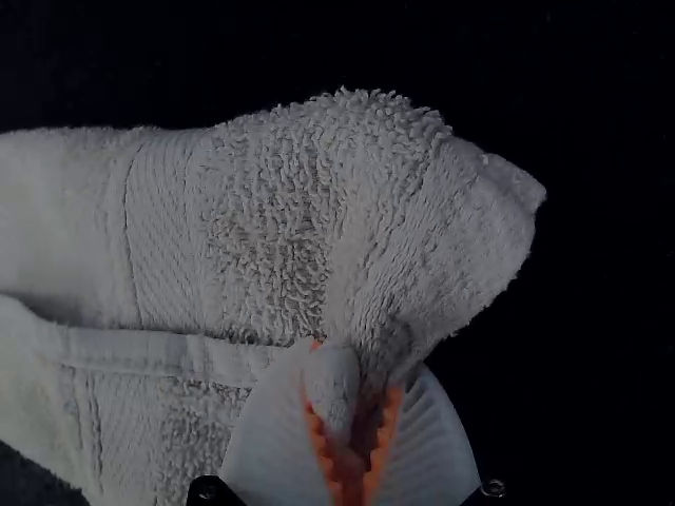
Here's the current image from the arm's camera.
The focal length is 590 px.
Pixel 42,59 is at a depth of 191 millimeters.
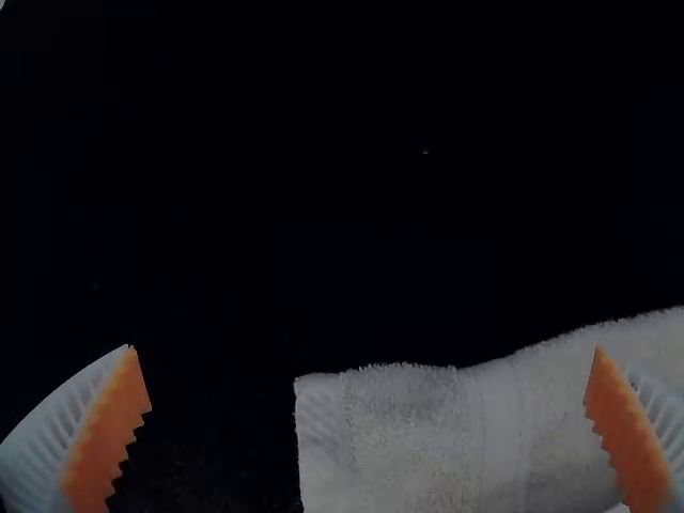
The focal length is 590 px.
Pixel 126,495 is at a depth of 229 millimeters.
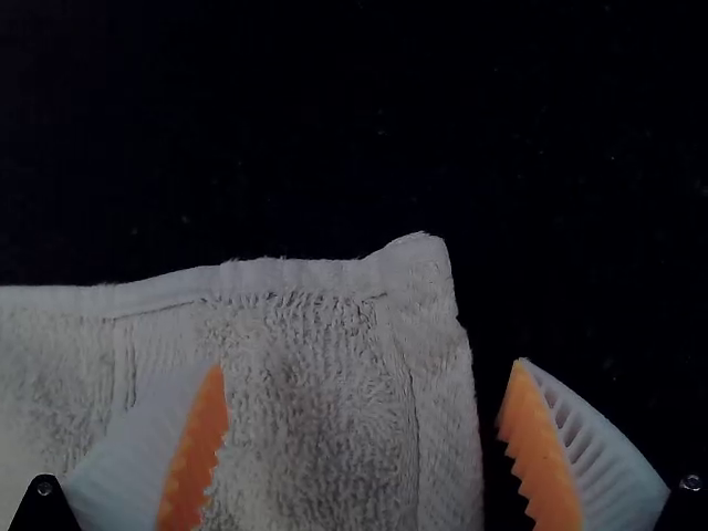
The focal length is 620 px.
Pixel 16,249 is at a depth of 179 millimeters.
